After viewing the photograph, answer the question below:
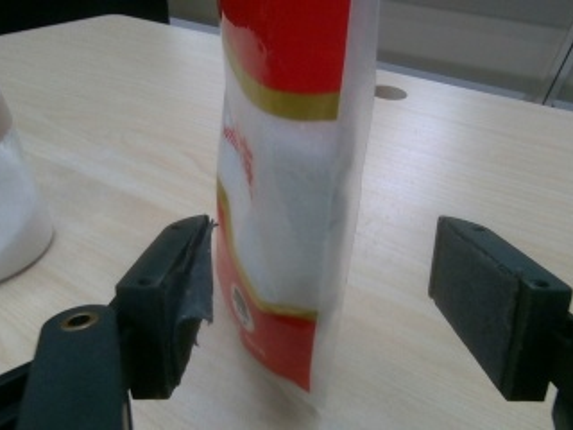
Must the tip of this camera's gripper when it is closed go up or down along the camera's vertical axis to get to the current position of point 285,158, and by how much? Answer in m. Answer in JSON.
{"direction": "up", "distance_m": 0.021}

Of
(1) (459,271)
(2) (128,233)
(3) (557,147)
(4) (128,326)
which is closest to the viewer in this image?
(4) (128,326)

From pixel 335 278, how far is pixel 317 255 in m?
0.014

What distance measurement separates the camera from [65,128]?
36.3cm

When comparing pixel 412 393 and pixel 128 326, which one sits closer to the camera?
pixel 128 326

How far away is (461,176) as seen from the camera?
0.326m

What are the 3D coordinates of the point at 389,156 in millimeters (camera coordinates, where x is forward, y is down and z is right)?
(345, -52, 91)

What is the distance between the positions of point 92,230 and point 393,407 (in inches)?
8.17

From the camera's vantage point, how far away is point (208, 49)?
559 mm

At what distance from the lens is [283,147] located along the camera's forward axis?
0.100m

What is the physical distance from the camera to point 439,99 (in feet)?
1.478

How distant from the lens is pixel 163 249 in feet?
0.267

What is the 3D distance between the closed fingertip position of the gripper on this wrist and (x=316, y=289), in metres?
0.022

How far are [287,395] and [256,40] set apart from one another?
0.490 ft

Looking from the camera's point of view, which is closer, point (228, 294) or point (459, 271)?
point (459, 271)

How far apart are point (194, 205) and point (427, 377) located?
18.4 centimetres

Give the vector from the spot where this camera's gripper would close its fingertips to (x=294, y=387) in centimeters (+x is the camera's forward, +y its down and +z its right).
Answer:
(6.6, 7.3, -0.5)

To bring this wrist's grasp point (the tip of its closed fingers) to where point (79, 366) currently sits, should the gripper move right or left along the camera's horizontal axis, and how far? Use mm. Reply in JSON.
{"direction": "left", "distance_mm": 38}

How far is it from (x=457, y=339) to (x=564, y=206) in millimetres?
172

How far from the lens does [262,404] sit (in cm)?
17.2

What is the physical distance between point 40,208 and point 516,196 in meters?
0.337

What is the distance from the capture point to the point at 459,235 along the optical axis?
90 millimetres

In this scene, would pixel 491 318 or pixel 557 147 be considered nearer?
pixel 491 318

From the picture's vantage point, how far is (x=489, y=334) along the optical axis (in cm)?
7.9

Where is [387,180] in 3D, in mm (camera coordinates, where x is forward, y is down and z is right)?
(316, -28, 82)

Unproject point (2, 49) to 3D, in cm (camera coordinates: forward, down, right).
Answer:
(52.6, -22.6, -38.7)

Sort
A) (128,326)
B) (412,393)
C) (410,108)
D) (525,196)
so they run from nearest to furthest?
(128,326) < (412,393) < (525,196) < (410,108)
